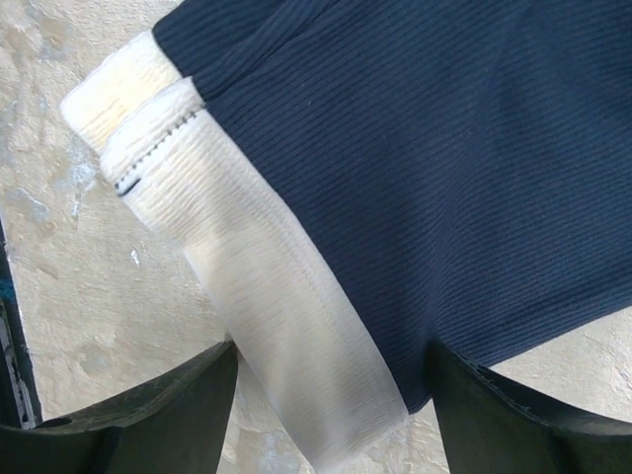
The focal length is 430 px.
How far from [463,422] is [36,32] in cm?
15.8

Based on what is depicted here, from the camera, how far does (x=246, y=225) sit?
0.127 m

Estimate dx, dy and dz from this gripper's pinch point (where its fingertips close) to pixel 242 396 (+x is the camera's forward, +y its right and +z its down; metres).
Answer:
(0.015, -0.033, 0.022)

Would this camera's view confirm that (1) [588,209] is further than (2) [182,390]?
Yes

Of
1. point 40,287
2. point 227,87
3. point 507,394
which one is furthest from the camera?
point 40,287

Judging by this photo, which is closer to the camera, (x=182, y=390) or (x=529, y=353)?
(x=182, y=390)

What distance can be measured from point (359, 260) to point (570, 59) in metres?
0.085

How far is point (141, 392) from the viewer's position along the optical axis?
3.62 inches

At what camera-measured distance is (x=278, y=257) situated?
5.10 inches

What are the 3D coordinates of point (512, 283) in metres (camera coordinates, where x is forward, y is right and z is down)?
(0.136, 0.064, 0.015)

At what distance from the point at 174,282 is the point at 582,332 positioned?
0.475 feet

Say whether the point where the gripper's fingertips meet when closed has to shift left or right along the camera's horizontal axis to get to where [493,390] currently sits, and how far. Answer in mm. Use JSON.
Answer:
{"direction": "right", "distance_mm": 33}

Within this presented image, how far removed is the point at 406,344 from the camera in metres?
0.137

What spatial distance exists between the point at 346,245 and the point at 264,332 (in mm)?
38

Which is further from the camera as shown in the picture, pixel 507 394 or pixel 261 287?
pixel 261 287

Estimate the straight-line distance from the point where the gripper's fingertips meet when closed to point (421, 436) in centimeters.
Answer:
5.6

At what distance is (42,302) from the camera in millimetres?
152

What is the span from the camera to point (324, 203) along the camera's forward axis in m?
0.127

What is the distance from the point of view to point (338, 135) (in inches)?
4.79

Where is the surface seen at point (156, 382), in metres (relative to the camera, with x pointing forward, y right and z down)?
(0.099, -0.036, 0.033)

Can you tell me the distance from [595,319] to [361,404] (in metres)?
0.085

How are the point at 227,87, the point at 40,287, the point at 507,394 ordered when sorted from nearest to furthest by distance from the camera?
the point at 507,394
the point at 227,87
the point at 40,287

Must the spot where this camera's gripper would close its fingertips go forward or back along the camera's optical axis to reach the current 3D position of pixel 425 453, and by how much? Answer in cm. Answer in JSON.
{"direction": "forward", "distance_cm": 2.0}

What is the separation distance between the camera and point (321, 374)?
0.137 m

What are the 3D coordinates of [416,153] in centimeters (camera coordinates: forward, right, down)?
(12.3, 2.9, -2.4)

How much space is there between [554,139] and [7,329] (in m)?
0.193

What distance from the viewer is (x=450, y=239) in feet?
0.431
